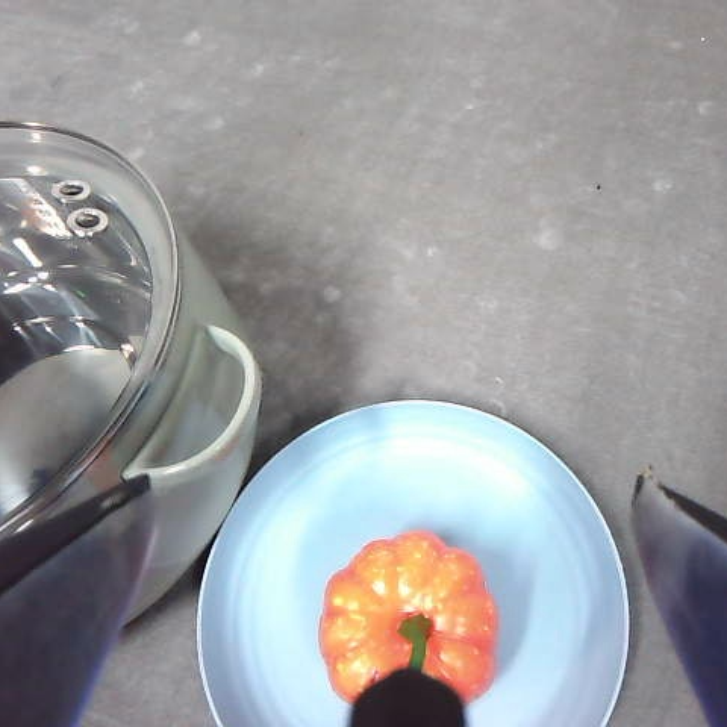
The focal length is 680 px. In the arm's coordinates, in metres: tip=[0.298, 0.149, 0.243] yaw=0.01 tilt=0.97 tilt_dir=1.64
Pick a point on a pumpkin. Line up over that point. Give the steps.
Pumpkin: at (408, 608)
Spot straight below the gripper: (422, 663)
Error right in the image: about -0.006 m
Error up in the image: about 0.021 m
Image right, in the arm's axes = (cos(yaw), sin(yaw)) = (cos(0.01), sin(0.01)) = (1.000, 0.010)
Image up, in the arm's axes = (-sin(yaw), cos(yaw)) = (-0.010, 1.000)
Move = error right * image right + error up * image up = -0.006 * (1.000, 0.010) + 0.021 * (-0.010, 1.000) = (-0.006, 0.021) m
New position = tip + move = (0.298, 0.149) + (-0.006, 0.021) = (0.292, 0.170) m
Length of the move = sqrt((-0.006)^2 + 0.021^2) = 0.022 m
Lined up before moving (within 0.02 m)? 0.022 >= 0.02, so no
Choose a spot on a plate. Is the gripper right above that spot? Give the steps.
Plate: at (400, 456)
Spot straight below the gripper: (422, 663)
Error right in the image: about -0.013 m
Error up in the image: about 0.112 m
Image right, in the arm's axes = (cos(yaw), sin(yaw)) = (cos(0.01), sin(0.01)) = (1.000, 0.010)
Image up, in the arm's axes = (-sin(yaw), cos(yaw)) = (-0.010, 1.000)
Move = error right * image right + error up * image up = -0.013 * (1.000, 0.010) + 0.112 * (-0.010, 1.000) = (-0.014, 0.112) m
New position = tip + move = (0.298, 0.149) + (-0.014, 0.112) = (0.284, 0.261) m
Length of the move = sqrt((-0.014)^2 + 0.112^2) = 0.113 m
Lined up (within 0.02 m)? 0.113 >= 0.02, so no
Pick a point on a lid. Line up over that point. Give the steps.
Lid: at (6, 303)
Spot straight below the gripper: (422, 663)
Error right in the image: about -0.230 m
Error up in the image: about 0.186 m
Image right, in the arm's axes = (cos(yaw), sin(yaw)) = (cos(0.01), sin(0.01)) = (1.000, 0.010)
Image up, in the arm's axes = (-sin(yaw), cos(yaw)) = (-0.010, 1.000)
Move = error right * image right + error up * image up = -0.230 * (1.000, 0.010) + 0.186 * (-0.010, 1.000) = (-0.232, 0.184) m
New position = tip + move = (0.298, 0.149) + (-0.232, 0.184) = (0.066, 0.333) m
Length of the move = sqrt((-0.232)^2 + 0.184^2) = 0.296 m
Lined up before moving (within 0.02 m)? 0.296 >= 0.02, so no
